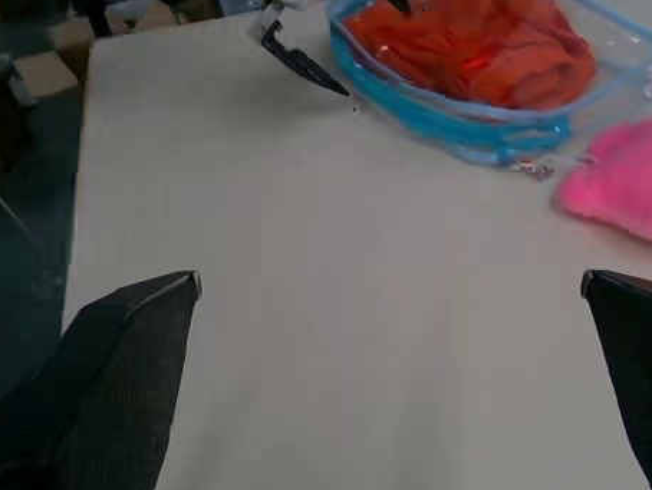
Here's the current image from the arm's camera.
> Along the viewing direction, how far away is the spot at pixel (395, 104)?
41.2 centimeters
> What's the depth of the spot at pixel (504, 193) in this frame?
35.2 centimeters
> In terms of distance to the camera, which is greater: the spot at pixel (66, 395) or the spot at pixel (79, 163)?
The spot at pixel (79, 163)
